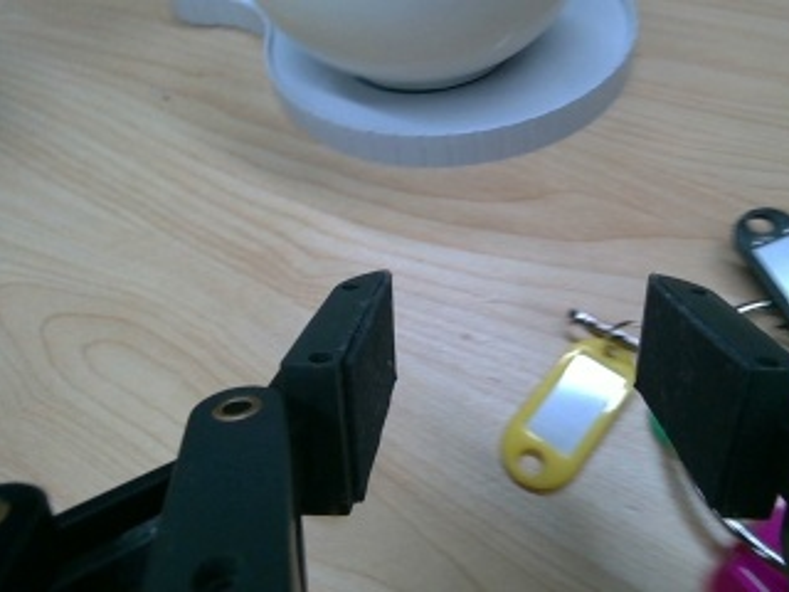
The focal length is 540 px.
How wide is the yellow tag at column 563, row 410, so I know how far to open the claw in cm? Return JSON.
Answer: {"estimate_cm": 2.2}
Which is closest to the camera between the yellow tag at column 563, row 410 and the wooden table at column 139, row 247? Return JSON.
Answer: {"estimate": "yellow tag"}
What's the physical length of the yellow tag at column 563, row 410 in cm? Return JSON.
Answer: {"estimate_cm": 5.1}
